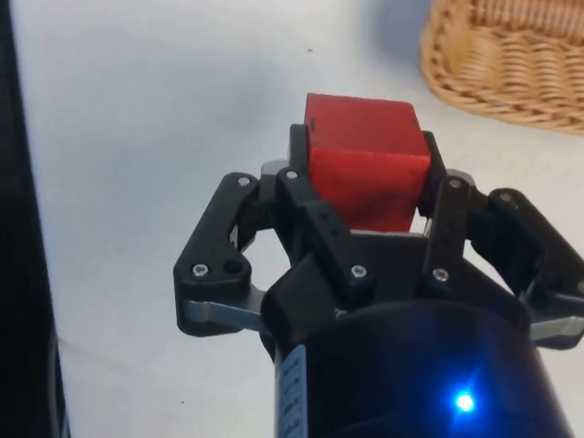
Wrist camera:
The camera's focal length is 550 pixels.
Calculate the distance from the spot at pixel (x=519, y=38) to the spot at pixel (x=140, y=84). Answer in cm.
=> 23.9 centimeters
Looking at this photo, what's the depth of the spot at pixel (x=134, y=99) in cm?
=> 37.4 centimeters
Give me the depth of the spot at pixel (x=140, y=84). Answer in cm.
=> 36.7 centimeters
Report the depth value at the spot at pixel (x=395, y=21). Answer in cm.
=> 34.2 centimeters
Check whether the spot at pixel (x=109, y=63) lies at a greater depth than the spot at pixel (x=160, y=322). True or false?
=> false
